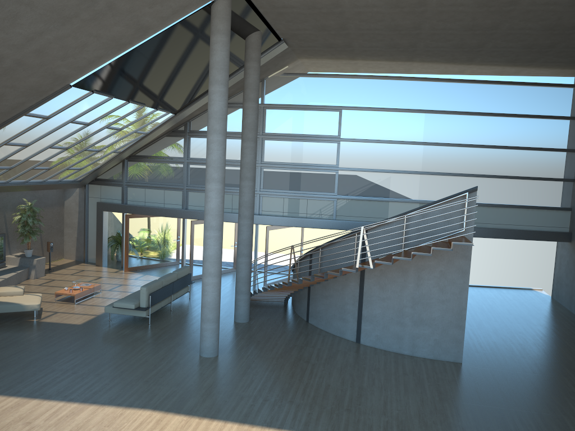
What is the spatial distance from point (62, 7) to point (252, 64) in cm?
488

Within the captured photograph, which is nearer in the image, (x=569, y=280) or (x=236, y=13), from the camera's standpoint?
(x=236, y=13)

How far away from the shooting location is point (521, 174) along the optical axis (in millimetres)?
15247

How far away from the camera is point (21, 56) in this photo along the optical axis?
817 cm

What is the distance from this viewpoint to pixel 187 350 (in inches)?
401

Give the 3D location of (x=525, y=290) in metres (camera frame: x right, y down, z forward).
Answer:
(8.24, 2.59, 17.21)

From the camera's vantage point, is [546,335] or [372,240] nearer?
[372,240]

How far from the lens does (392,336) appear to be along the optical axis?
10639 mm

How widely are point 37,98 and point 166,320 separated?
5.68 m

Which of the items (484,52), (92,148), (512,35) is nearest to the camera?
(512,35)

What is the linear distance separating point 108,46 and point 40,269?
9.14 meters

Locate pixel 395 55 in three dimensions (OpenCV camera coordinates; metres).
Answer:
(3.05, -4.53, 14.11)

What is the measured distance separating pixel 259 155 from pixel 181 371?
8198 mm

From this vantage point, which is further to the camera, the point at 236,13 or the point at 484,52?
the point at 484,52

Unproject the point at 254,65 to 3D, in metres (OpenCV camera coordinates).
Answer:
(-0.78, -3.47, 11.56)

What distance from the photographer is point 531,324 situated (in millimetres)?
13246

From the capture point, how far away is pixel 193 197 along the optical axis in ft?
54.0

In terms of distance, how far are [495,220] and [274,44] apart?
8555 millimetres

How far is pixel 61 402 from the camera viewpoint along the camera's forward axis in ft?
25.5

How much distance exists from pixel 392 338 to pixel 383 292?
1.00 m

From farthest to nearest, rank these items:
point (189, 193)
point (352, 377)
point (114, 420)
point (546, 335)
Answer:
point (189, 193), point (546, 335), point (352, 377), point (114, 420)

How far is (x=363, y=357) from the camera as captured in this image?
1026cm

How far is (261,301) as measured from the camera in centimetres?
1412
